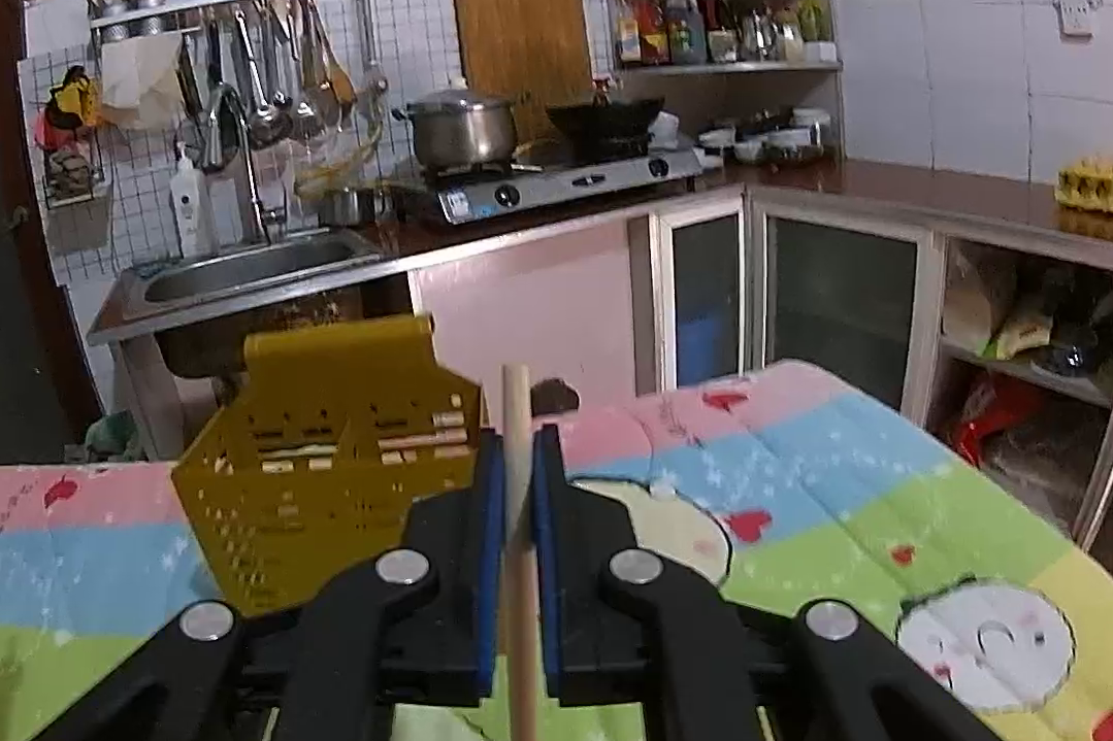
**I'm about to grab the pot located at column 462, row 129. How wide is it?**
Maybe 0.229m.

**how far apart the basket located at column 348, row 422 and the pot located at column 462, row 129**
Somewhere around 1.111m.

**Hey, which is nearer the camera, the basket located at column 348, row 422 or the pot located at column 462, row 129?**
That's the basket.

